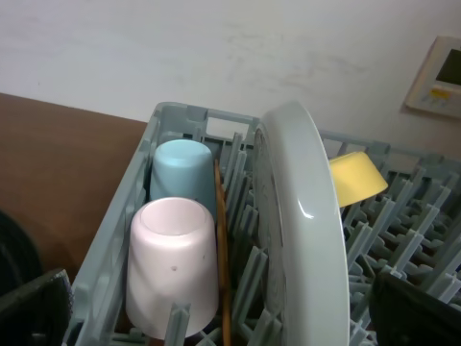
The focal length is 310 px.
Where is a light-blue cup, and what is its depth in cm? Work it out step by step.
Pixel: (181, 166)
Endpoints: (151, 179), (213, 179)
Size in pixels = 213 - 151 = 62 px
Real size: about 6.2 cm
Distance from the camera = focal length * real size / size in pixels = 310 * 6.2 / 62 = 31.0 cm
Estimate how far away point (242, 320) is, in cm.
23.9
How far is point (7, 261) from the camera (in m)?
0.28
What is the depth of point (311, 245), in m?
0.13
